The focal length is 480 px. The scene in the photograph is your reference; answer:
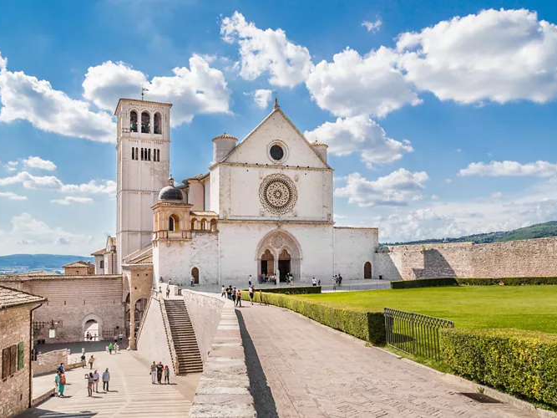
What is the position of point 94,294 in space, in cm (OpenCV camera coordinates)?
(-1644, 766, 4393)

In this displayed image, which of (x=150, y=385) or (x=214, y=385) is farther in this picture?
(x=150, y=385)

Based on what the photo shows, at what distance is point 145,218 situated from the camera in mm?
56582

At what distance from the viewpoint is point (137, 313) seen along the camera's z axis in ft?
142

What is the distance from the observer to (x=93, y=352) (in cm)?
3924

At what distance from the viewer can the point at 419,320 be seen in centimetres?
1187

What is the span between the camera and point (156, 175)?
57704mm

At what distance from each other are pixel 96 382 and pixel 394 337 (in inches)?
744

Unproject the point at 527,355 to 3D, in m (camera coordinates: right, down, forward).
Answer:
(4.03, 2.37, 7.69)

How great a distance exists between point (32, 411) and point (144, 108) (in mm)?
45619

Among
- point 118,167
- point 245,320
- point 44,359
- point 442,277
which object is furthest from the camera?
point 118,167

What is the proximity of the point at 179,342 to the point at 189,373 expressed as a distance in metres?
2.14

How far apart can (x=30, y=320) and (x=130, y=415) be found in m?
5.01

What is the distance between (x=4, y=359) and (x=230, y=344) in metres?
9.49

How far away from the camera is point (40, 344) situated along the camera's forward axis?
4200 centimetres

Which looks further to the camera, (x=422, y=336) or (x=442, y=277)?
(x=442, y=277)

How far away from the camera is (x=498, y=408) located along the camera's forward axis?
7657 millimetres

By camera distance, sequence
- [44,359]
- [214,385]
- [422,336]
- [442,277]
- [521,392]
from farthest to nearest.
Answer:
1. [442,277]
2. [44,359]
3. [422,336]
4. [521,392]
5. [214,385]

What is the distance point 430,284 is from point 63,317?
31237 mm

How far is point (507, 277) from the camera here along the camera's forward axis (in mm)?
31636

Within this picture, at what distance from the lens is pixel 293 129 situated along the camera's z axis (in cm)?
4460

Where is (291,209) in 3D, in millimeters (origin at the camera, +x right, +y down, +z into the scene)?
(1231, 35, 44297)

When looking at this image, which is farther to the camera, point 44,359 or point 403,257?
point 403,257
